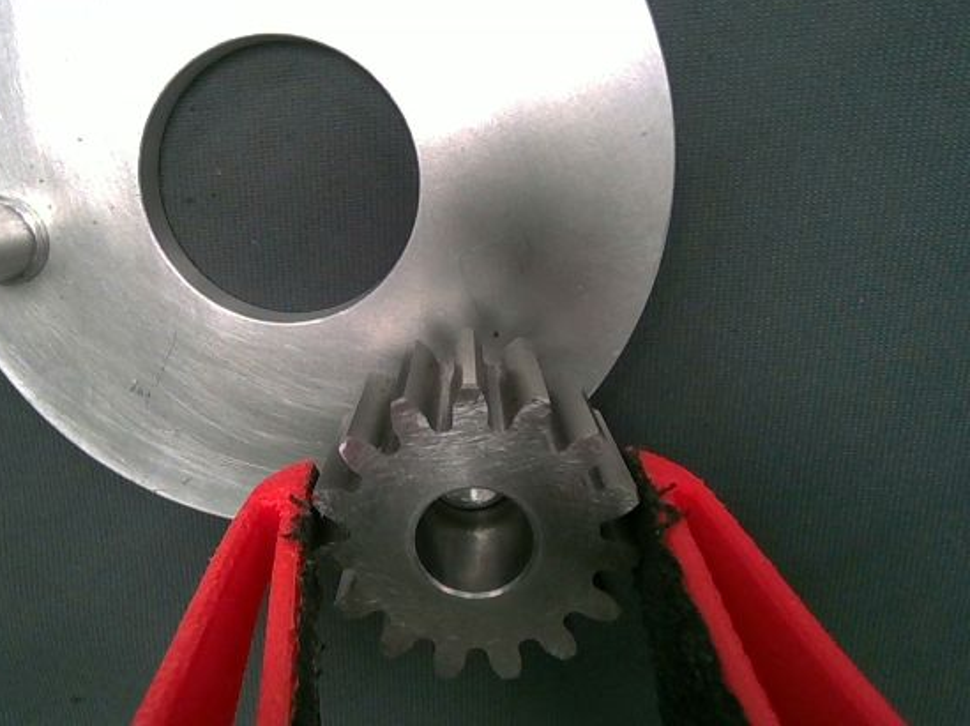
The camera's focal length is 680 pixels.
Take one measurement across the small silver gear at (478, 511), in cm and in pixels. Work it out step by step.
Actual size ~ 4.4 cm
Opposite edges: (446, 362), (515, 676)
Size in the image = sqrt((515 - 446)**2 + (676 - 362)**2) = 321 px
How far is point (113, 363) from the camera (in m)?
0.130
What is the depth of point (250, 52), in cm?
11.9
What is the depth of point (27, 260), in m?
0.122
